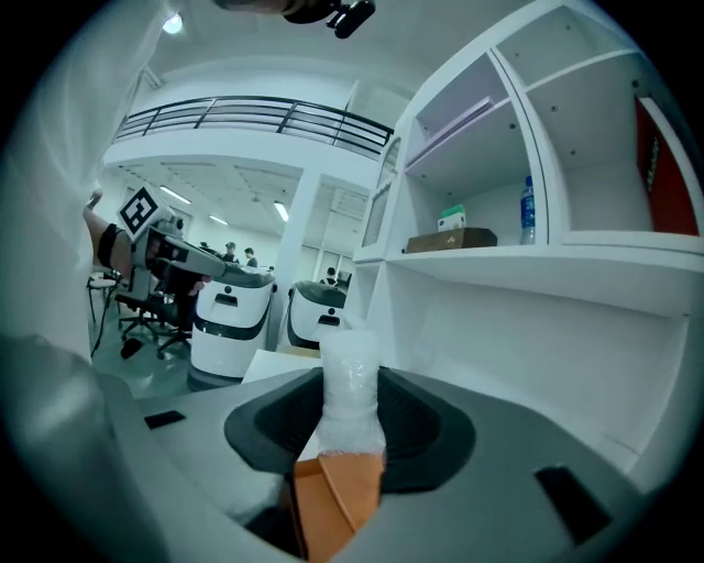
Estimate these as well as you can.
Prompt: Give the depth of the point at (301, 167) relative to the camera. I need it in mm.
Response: 1751mm

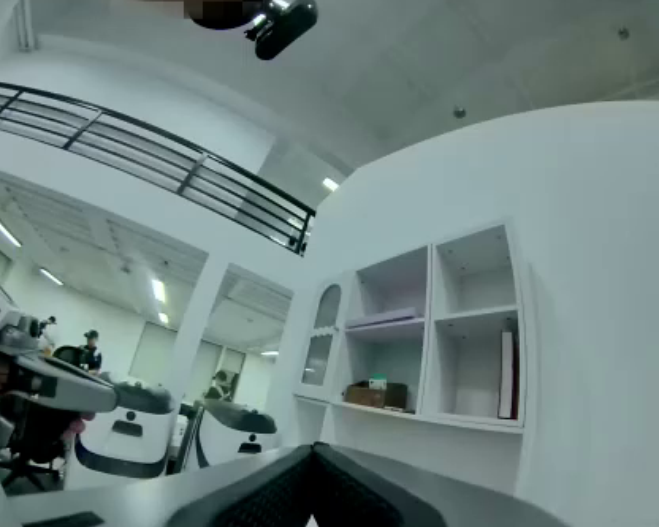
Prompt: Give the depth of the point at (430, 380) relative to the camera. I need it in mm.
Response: 657mm

